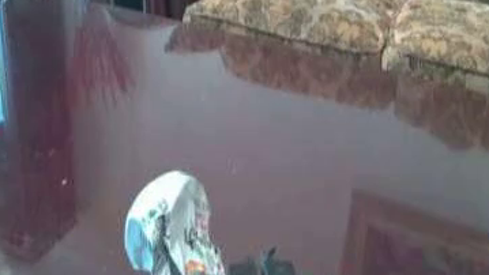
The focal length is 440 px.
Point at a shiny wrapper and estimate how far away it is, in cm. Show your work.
Location: (166, 237)
Endpoints: (126, 244), (208, 225)
Size in the image = sqrt((208 - 126)**2 + (244 - 225)**2) = 84 px
Real size ~ 4.7 cm
Distance = focal length * real size / size in the image = 440 * 4.7 / 84 = 24.6 cm
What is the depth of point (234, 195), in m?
0.40
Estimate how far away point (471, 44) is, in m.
1.02
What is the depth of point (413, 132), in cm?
53.5
